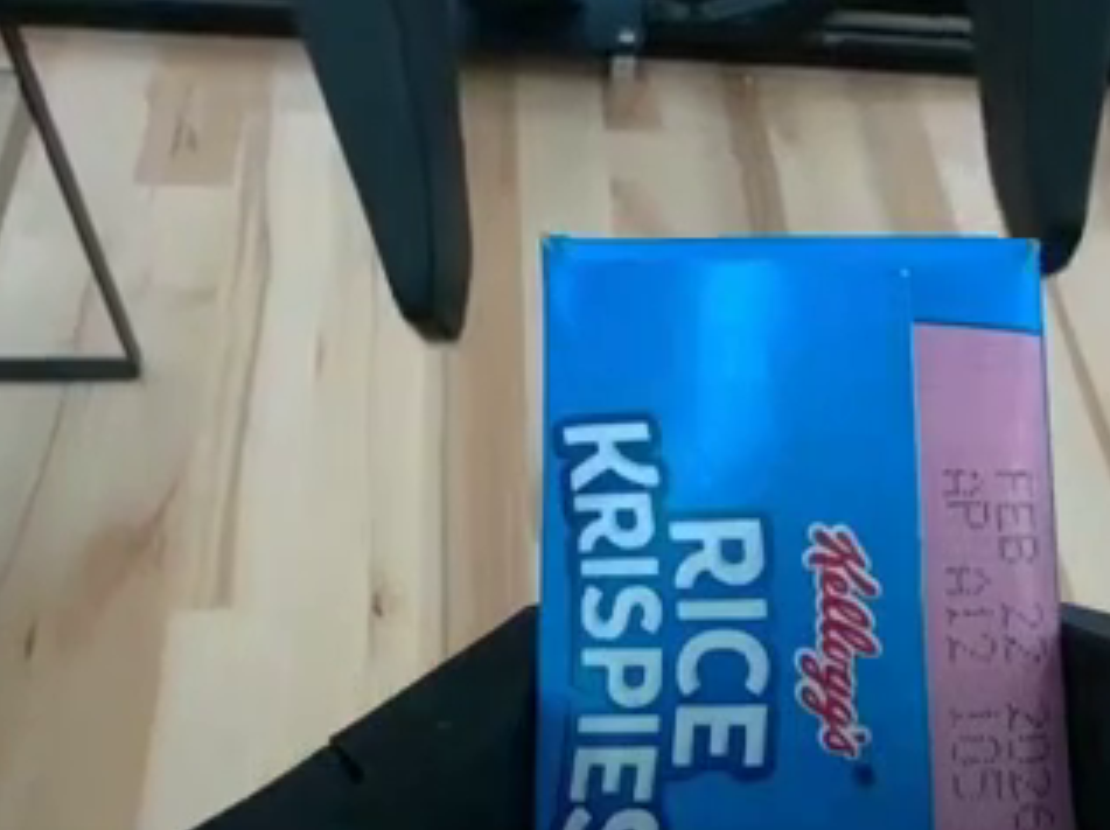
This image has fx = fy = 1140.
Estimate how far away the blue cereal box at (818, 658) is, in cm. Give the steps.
True size: about 4.1 cm
Opposite edges: (540, 658), (1055, 658)
Size in the image = 1055 - 540 = 515 px
Depth = focal length * true size / size in the image = 1140 * 4.1 / 515 = 9.1 cm
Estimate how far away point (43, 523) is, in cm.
42.2
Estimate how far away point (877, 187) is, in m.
0.599
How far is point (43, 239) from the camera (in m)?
0.494
